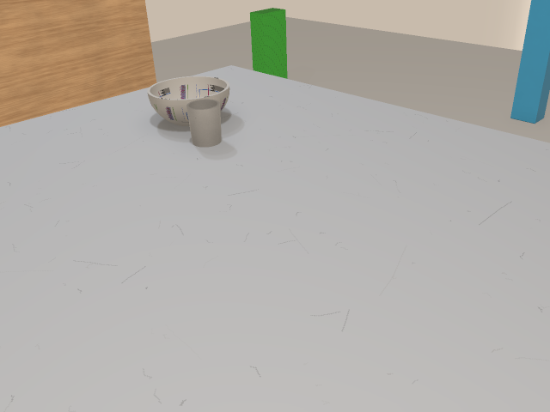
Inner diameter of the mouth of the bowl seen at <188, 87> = 0.095 meters
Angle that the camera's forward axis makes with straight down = 61°
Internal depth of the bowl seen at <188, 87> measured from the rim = 0.040 meters
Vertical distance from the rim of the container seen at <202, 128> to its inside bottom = 0.042 meters
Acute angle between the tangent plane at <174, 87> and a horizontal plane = 79°
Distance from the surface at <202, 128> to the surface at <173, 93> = 0.143 meters
